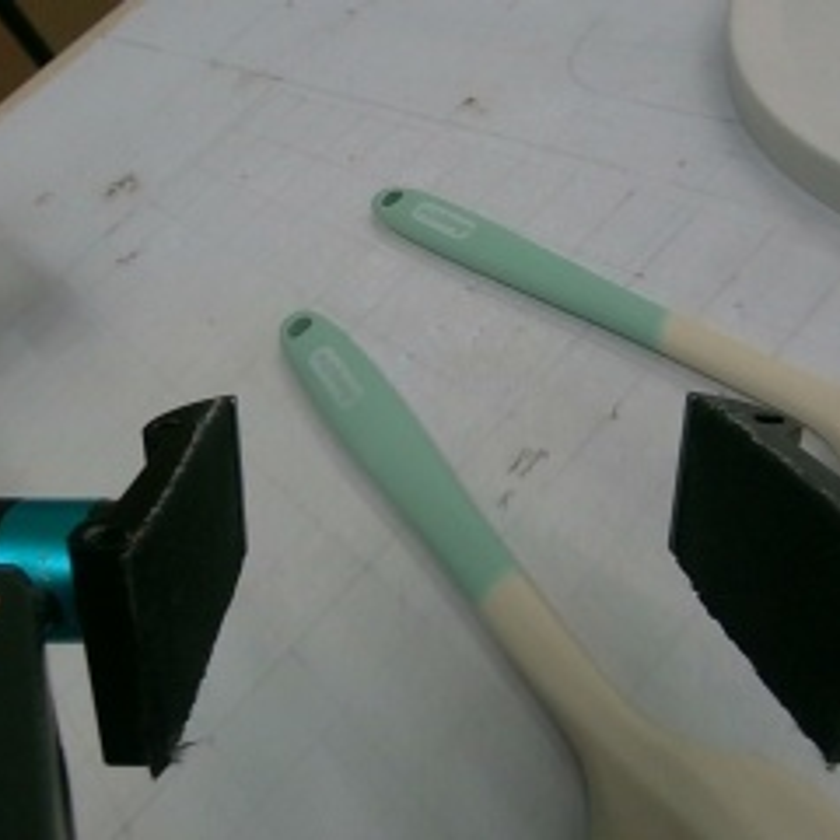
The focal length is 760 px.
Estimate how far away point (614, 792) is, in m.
0.122
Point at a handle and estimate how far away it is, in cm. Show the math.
Position in the image: (362, 411)
Opposite edges: (368, 473), (422, 429)
Apparent size = √((422 - 368)² + (473 - 429)²) = 70 px
Actual size ≈ 1.7 cm
Depth = focal length × actual size / apparent size = 760 × 1.7 / 70 = 18.5 cm
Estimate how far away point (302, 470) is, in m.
0.189
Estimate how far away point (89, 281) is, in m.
0.288
